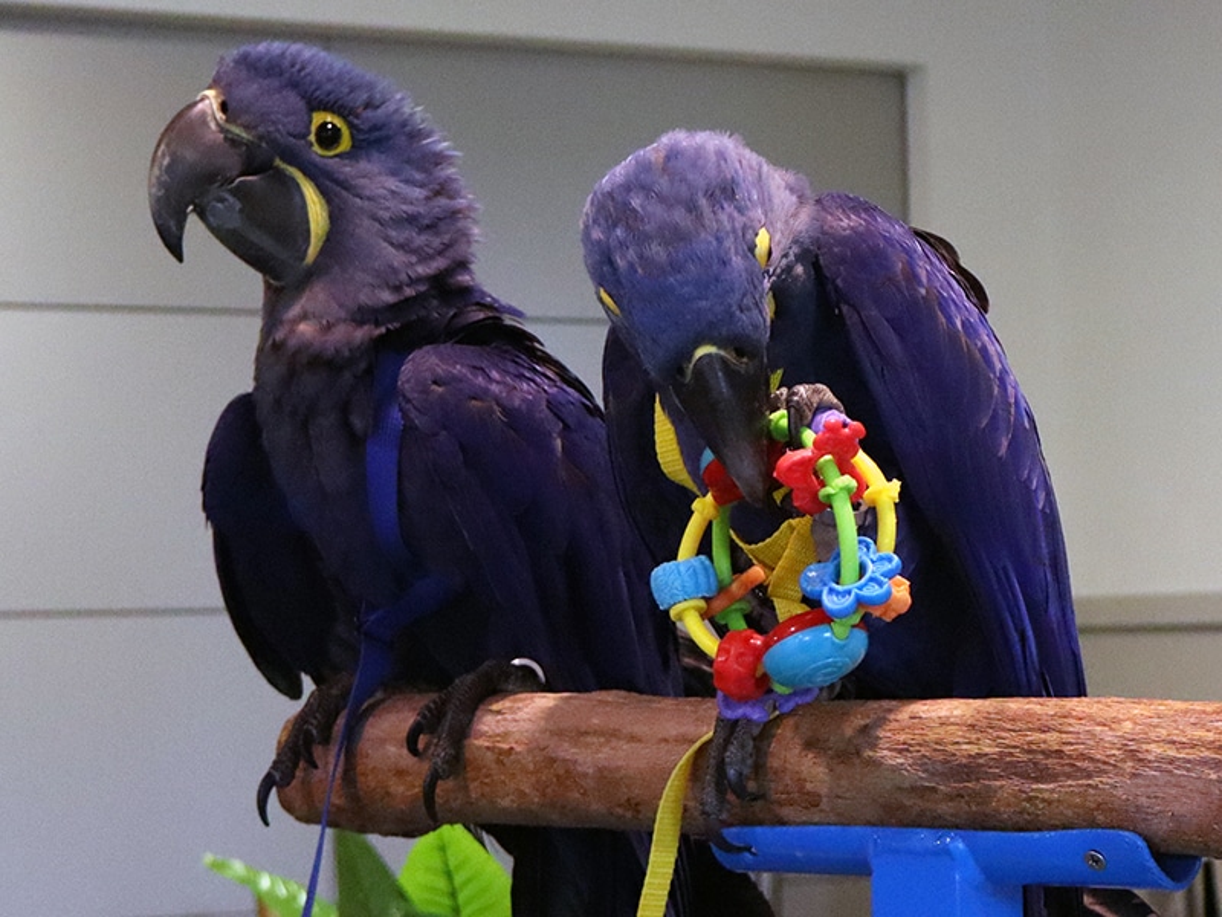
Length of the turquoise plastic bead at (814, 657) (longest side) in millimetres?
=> I'd put the turquoise plastic bead at (814, 657) at 46 mm.
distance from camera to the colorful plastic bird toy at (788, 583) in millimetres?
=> Approximately 1000 mm.
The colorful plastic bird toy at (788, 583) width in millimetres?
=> I'd estimate 98 mm.
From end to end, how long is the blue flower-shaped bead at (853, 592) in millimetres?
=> 43 mm, roughly.
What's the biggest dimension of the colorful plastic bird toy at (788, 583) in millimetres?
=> Around 140 mm long.
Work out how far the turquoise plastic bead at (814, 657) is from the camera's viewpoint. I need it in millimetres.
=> Estimated at 944 mm.
